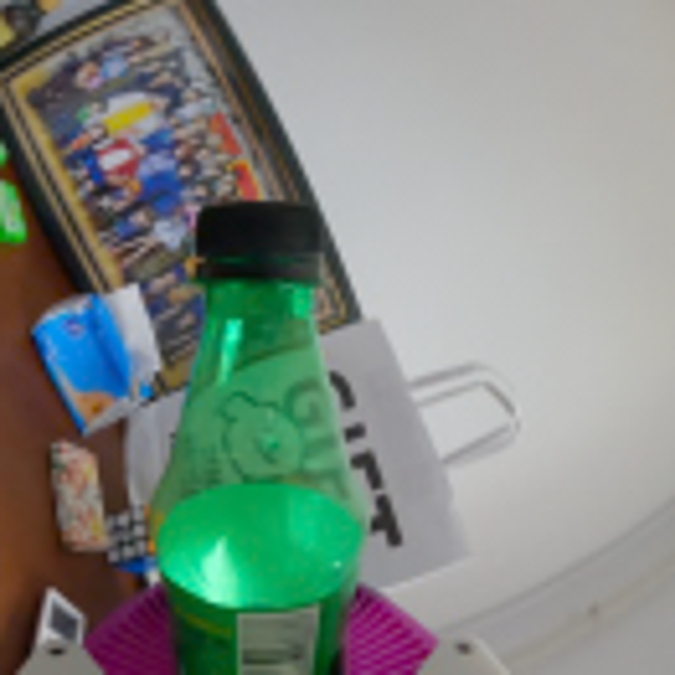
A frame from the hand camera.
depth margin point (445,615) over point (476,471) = 18 centimeters
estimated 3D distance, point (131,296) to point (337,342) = 25 centimeters
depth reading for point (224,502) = 8 centimeters
